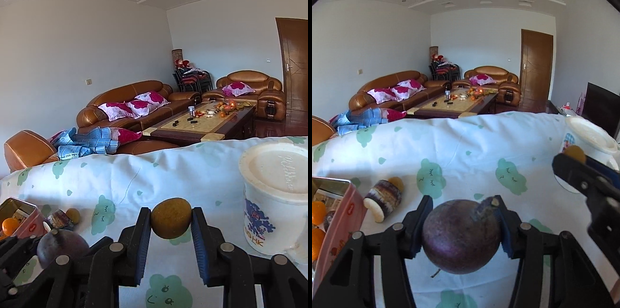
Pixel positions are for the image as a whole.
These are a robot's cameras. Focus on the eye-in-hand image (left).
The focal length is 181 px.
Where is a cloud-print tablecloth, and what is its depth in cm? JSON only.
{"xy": [167, 175], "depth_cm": 26.1}
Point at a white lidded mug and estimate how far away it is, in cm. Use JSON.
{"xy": [285, 205], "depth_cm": 11.4}
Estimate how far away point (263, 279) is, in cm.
6.2
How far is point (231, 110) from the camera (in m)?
1.816
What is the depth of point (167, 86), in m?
3.563
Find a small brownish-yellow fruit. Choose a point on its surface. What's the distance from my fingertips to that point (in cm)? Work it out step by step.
Where the fingertips would meet: pixel (170, 215), depth ~ 12.9 cm
Small brownish-yellow fruit: pixel (171, 223), depth ~ 10.7 cm
Ahead = object depth - fingertip depth = 10.7 - 12.9 = -2.2 cm
Right of the fingertips ~ 0.0 cm
Down from the fingertips ~ -0.1 cm
Distance = sqrt(ahead**2 + right**2 + down**2) = sqrt((-2.2)**2 + 0.0**2 + (-0.1)**2) = 2.2 cm
